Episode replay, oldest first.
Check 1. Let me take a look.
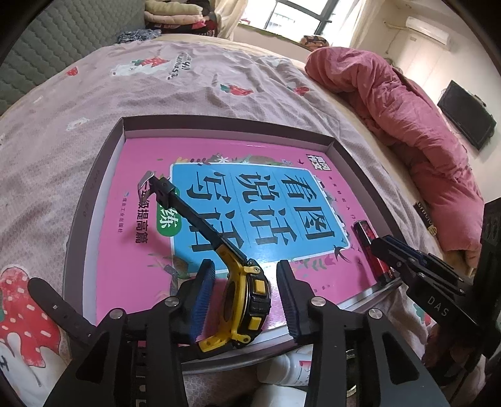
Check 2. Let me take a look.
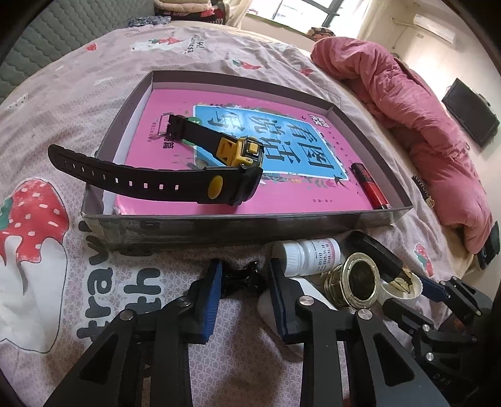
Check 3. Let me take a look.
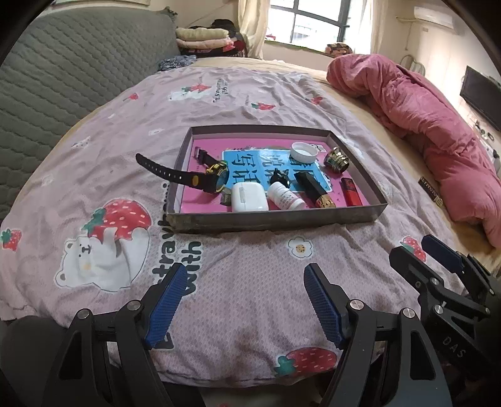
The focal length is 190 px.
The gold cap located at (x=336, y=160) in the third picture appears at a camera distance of 30 centimeters.
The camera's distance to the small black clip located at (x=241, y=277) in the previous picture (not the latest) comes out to 12 centimeters.
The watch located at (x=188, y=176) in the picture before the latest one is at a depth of 9 centimeters.
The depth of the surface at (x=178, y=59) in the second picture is 28 centimeters.
